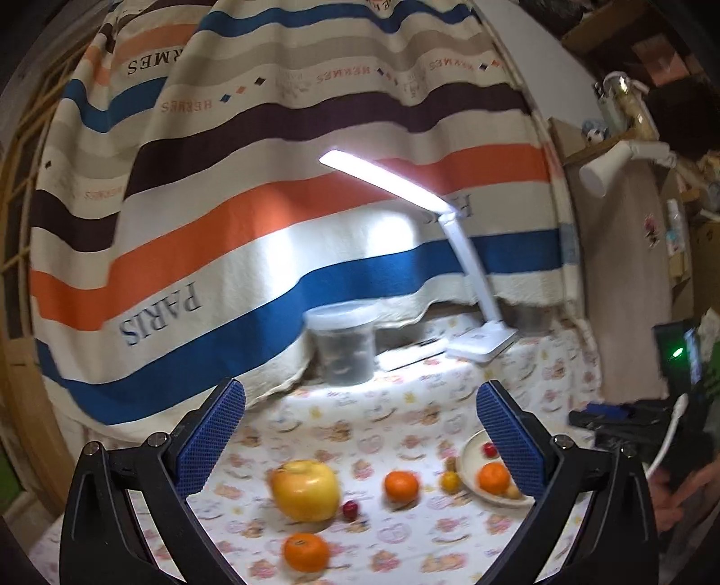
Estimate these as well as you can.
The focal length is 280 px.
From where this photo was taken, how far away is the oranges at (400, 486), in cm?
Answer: Around 28.3 cm.
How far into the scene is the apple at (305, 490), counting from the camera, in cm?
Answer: The depth is 25.7 cm.
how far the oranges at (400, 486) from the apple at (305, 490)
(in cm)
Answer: Roughly 11.6 cm in a straight line.
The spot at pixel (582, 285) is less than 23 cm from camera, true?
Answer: no
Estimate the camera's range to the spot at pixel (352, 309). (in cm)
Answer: 36.2 cm from the camera.
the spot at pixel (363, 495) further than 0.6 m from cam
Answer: no
